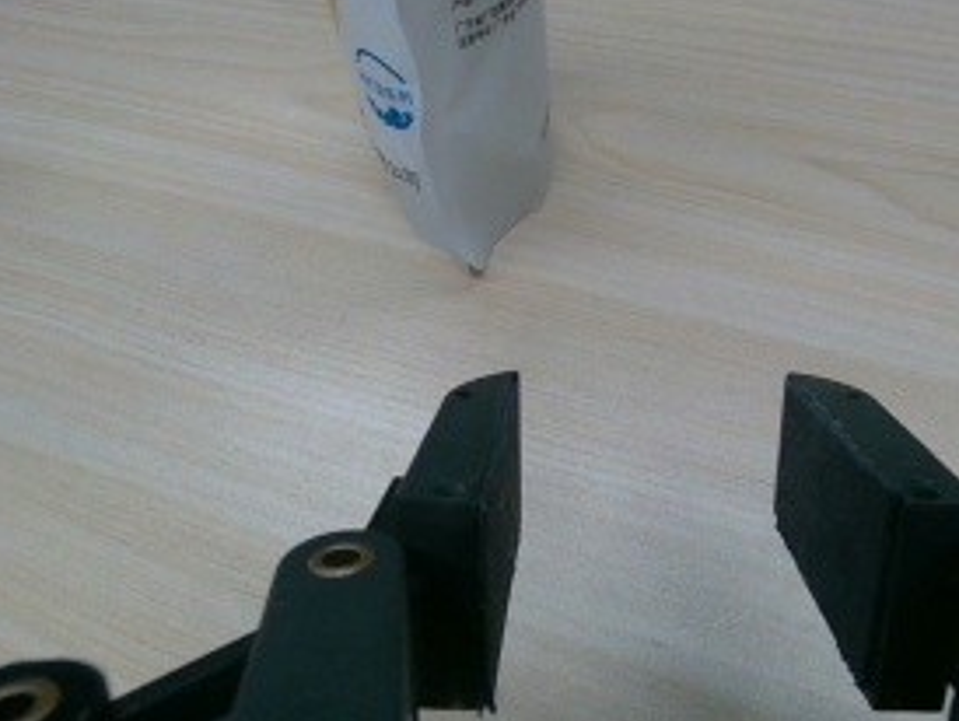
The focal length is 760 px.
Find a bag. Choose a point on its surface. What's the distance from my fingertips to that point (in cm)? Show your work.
Where the fingertips would meet: pixel (646, 428), depth ≈ 11.2 cm
Bag: pixel (442, 26), depth ≈ 14.7 cm
Ahead = object depth − fingertip depth = 14.7 − 11.2 = 3.5 cm
Right of the fingertips ≈ -3.7 cm
Down from the fingertips ≈ -7.6 cm
Straight-line distance = √(ahead² + right² + down²) = √(3.5² + (-3.7)² + (-7.6)²) = 9.1 cm
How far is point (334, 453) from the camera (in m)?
0.16
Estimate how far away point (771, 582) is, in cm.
13.9
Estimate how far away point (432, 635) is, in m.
0.07
